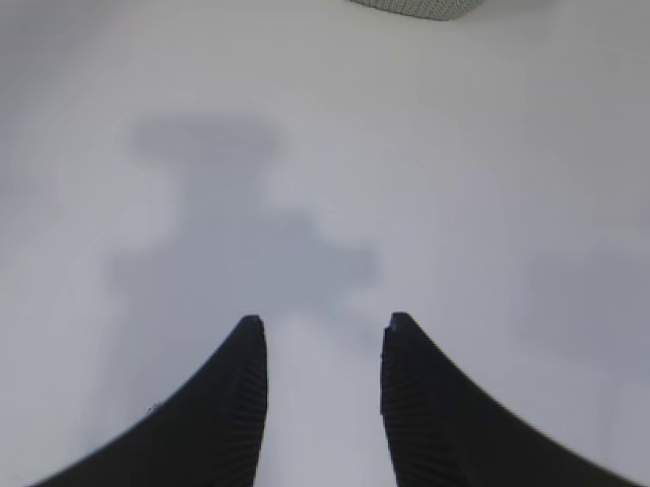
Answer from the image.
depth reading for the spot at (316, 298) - 314mm.
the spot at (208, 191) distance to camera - 328mm.
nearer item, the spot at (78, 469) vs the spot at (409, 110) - The spot at (78, 469).
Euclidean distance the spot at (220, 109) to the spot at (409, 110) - 132mm.
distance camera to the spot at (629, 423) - 307mm.
